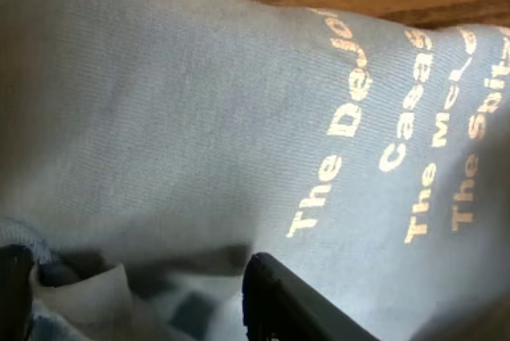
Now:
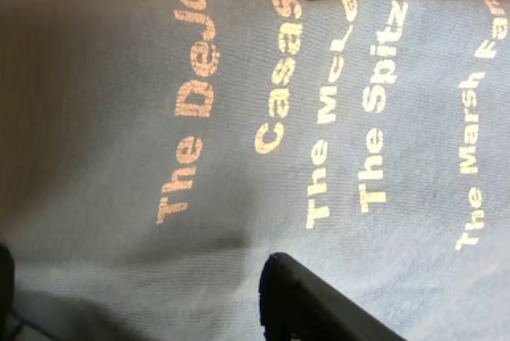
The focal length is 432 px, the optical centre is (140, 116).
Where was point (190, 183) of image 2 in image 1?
[323, 200]
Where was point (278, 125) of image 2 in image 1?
[402, 146]
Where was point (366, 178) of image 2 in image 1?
[459, 199]
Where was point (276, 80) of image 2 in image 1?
[406, 105]
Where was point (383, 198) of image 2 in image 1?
[470, 219]
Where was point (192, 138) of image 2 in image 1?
[335, 156]
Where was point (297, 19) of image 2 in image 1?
[428, 50]
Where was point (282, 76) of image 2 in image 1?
[411, 101]
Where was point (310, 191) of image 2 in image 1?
[414, 209]
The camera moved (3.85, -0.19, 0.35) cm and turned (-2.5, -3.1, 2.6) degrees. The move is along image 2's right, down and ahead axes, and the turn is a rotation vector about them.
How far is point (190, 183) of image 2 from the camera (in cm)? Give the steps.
Same point in image 1: (323, 200)
Lens distortion: small
Corrected for the turn = (323, 200) rotated by (2.5, 3.1, -2.6) degrees = (353, 173)
Shift in x = 353 − 190 = 163 px
Pixels from centre = 353 − 140 = 213 px
Depth = (focal length × move right − pixels from centre × move ahead) ÷ shift = (432 × 3.85 − 213 × 0.35) ÷ 163 = (1663.2 − 74.55) ÷ 163 = 1588.65 ÷ 163 = 9.7 cm
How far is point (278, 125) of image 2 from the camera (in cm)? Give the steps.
Same point in image 1: (402, 146)
Lens distortion: small
Corrected for the turn = (402, 146) rotated by (2.5, 3.1, -2.6) degrees = (435, 115)
Shift in x = 435 − 278 = 157 px
Pixels from centre = 435 − 140 = 295 px
Depth = (focal length × move right − pixels from centre × move ahead) ÷ shift = (432 × 3.85 − 295 × 0.35) ÷ 157 = (1663.2 − 103.25) ÷ 157 = 1559.95 ÷ 157 = 9.9 cm
